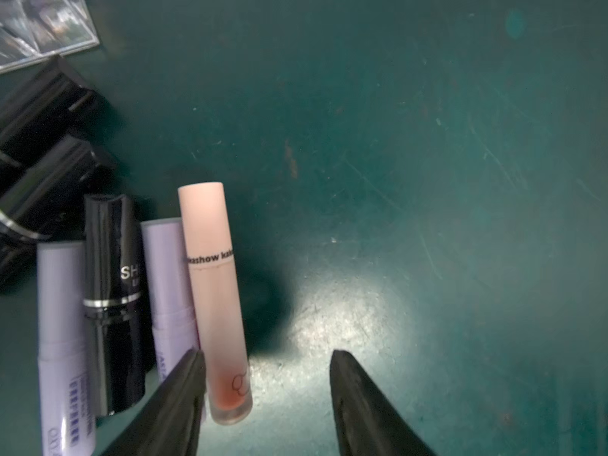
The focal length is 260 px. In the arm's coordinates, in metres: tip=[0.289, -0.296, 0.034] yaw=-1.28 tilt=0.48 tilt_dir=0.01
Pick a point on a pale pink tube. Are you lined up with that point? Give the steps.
Pale pink tube: at (214, 301)
Where the gripper would land: (260, 333)
Offset right in the image ≈ -0.021 m
Offset up in the image ≈ 0.021 m
Image right, in the arm's axes = (cos(yaw), sin(yaw)) = (cos(-1.28), sin(-1.28)) = (0.287, -0.958)
Image up, in the arm's axes = (-sin(yaw), cos(yaw)) = (0.958, 0.287)
Move = offset right * image right + offset up * image up = -0.021 * (0.287, -0.958) + 0.021 * (0.958, 0.287) = (0.014, 0.026) m
Goal = tip + move = (0.289, -0.296) + (0.014, 0.026) = (0.303, -0.270) m
Distance to move = sqrt(0.014^2 + 0.026^2) = 0.030 m
Lined up (within 0.02 m)? 0.030 >= 0.02, so no
